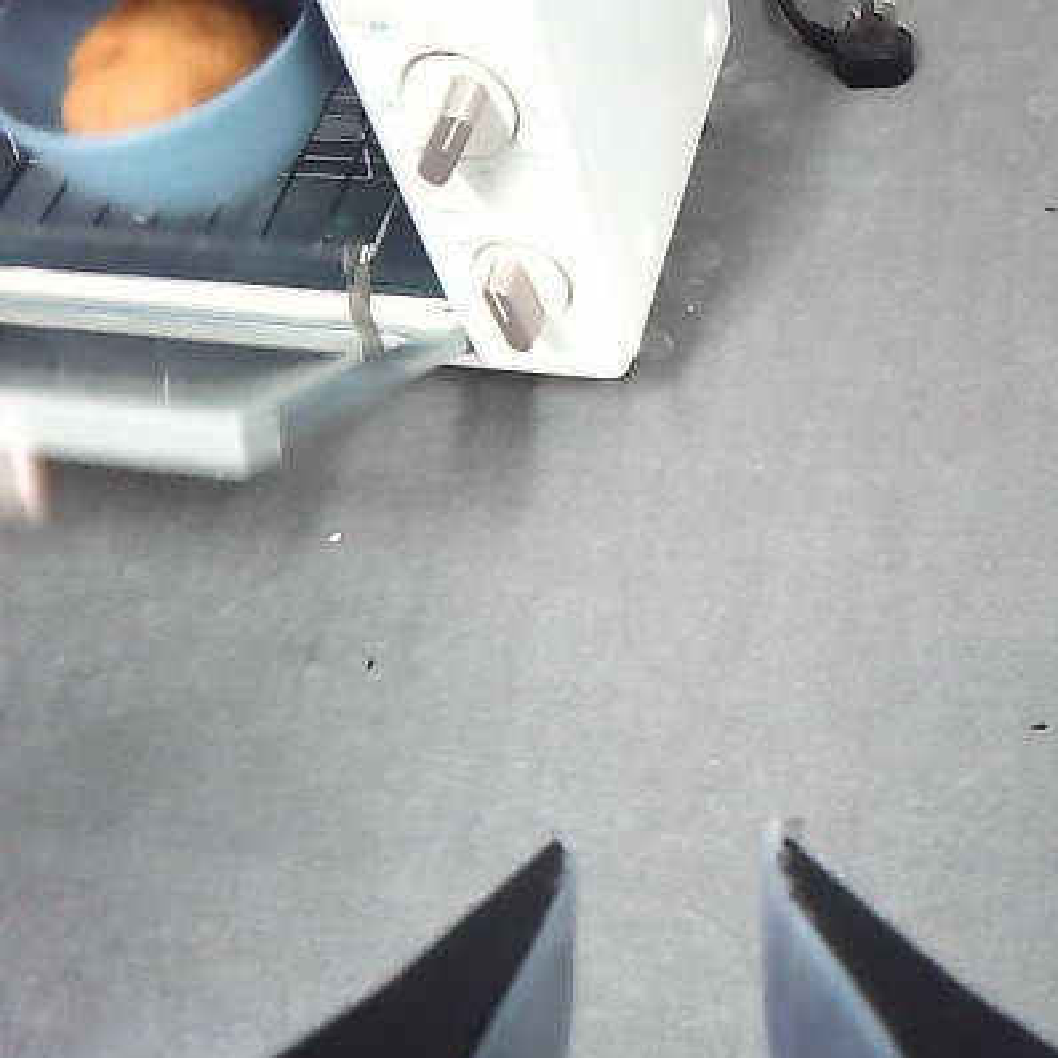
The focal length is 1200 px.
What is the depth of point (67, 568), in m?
0.49
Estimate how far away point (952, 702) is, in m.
0.42
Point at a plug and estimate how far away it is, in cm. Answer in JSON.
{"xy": [854, 41], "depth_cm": 56.7}
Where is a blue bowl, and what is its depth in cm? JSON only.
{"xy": [211, 137], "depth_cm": 40.4}
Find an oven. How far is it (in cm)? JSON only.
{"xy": [611, 110], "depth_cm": 40.2}
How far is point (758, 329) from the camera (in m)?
0.51
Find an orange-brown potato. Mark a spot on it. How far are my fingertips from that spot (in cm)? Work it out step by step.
Where the fingertips would meet: pixel (681, 867), depth ≈ 13.4 cm
Orange-brown potato: pixel (158, 59), depth ≈ 40.7 cm
Forward = object depth - fingertip depth = 40.7 - 13.4 = 27.3 cm
Right of the fingertips ≈ -17.6 cm
Down from the fingertips ≈ -22.0 cm
Straight-line distance = sqrt(forward^2 + right^2 + down^2) = sqrt(27.3^2 + (-17.6)^2 + (-22.0)^2) = 39.2 cm
